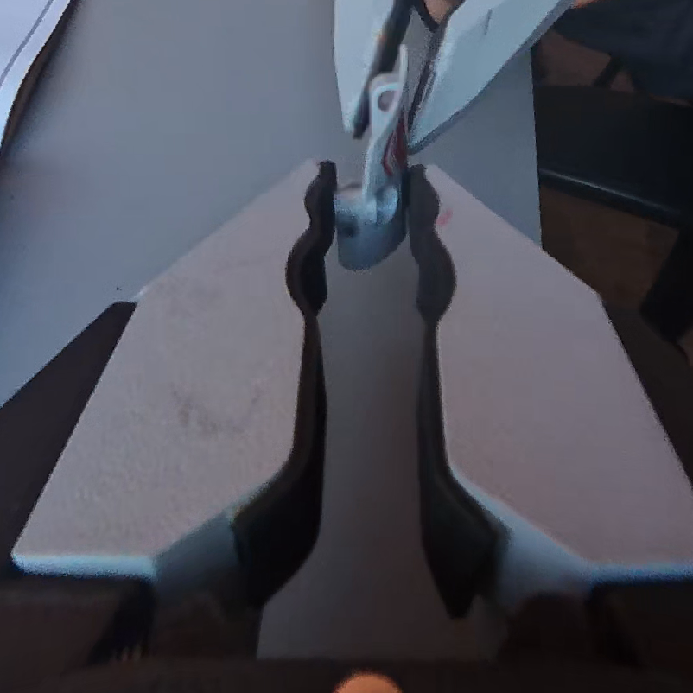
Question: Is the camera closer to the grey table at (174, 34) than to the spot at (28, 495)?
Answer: No.

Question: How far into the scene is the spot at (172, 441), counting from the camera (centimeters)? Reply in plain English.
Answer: The spot at (172, 441) is at a depth of 7.9 cm.

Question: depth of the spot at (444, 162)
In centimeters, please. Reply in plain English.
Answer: The spot at (444, 162) appears at a camera distance of 23.8 cm.

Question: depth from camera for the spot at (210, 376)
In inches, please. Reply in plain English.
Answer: Seen from the camera, the spot at (210, 376) lies at a depth of 3.4 in.

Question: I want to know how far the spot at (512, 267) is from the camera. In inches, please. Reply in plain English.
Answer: Relative to the camera, the spot at (512, 267) sits at a depth of 4.0 in.

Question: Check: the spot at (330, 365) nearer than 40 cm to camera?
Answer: Yes.

